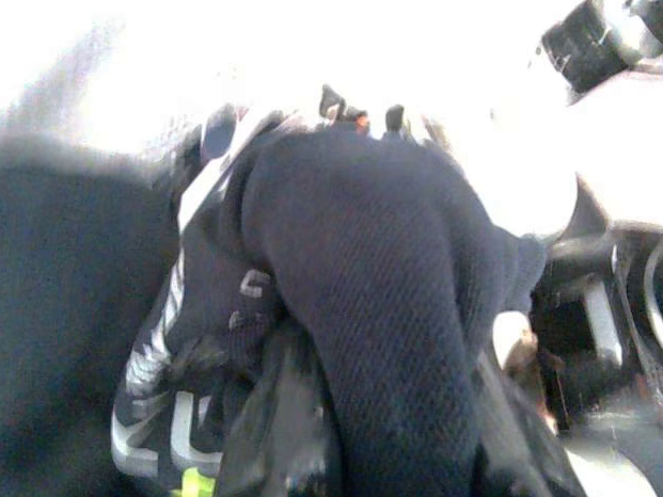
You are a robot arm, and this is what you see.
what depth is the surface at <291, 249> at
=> About 70 mm.
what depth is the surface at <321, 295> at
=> About 65 mm.
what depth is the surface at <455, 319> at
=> About 62 mm.
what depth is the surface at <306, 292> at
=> About 67 mm.
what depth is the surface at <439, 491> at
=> About 56 mm.
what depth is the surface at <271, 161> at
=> About 81 mm.
